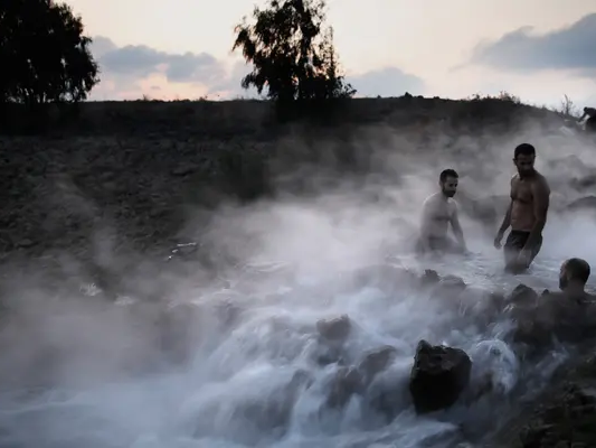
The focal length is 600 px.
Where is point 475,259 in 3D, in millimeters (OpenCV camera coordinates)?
(2224, 441, 7552)

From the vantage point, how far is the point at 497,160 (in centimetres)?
1314

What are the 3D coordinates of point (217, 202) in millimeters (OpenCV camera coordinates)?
(-1334, -361, 9910)

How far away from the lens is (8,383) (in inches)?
214

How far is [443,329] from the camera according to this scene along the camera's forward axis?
204 inches

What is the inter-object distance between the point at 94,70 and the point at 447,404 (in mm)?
17158

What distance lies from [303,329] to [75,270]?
333 centimetres

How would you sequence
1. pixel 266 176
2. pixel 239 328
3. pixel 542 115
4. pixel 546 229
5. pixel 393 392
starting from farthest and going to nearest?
pixel 542 115
pixel 266 176
pixel 546 229
pixel 239 328
pixel 393 392

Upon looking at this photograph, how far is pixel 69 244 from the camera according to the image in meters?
8.20

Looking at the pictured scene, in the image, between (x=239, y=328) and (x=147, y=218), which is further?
(x=147, y=218)

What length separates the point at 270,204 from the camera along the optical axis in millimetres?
10056

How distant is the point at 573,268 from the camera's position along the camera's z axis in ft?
16.8

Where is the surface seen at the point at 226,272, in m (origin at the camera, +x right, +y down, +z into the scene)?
(-0.88, 0.60, 7.39)

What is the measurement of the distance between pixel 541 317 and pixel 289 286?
298cm

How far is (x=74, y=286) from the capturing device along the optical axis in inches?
271

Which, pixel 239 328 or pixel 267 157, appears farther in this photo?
pixel 267 157

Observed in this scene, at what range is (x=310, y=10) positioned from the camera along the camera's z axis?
16.0m

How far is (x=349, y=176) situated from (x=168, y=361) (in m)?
6.87

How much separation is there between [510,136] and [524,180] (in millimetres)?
10350

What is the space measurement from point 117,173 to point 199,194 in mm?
2452

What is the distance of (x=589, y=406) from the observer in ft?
11.4

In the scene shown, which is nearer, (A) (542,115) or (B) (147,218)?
(B) (147,218)

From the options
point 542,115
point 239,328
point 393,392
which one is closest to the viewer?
point 393,392
